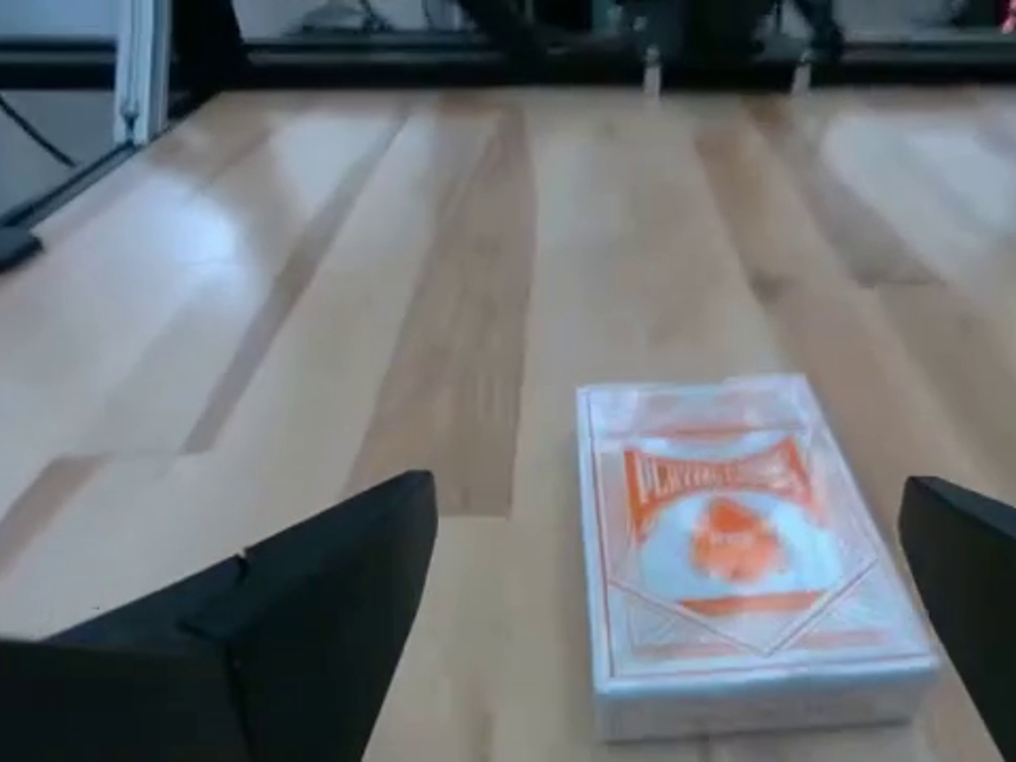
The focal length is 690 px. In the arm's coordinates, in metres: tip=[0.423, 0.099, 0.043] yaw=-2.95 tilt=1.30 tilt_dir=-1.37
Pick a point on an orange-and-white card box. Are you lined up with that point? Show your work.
Orange-and-white card box: pixel (756, 627)
Spot straight below the gripper: (665, 647)
Error right in the picture ≈ 0.018 m
Error up in the picture ≈ 0.004 m
Picture right, in the arm's axes = (cos(yaw), sin(yaw)) = (cos(-2.95), sin(-2.95)) = (-0.982, -0.190)
Picture up, in the arm's axes = (-sin(yaw), cos(yaw)) = (0.190, -0.982)
Move = error right * picture right + error up * picture up = 0.018 * (-0.982, -0.190) + 0.004 * (0.190, -0.982) = (-0.017, -0.007) m
Target = tip + move = (0.423, 0.099) + (-0.017, -0.007) = (0.406, 0.092) m
Length of the move = sqrt((-0.017)^2 + (-0.007)^2) = 0.018 m
Lined up (within 0.02 m)? 0.018 < 0.02, so yes
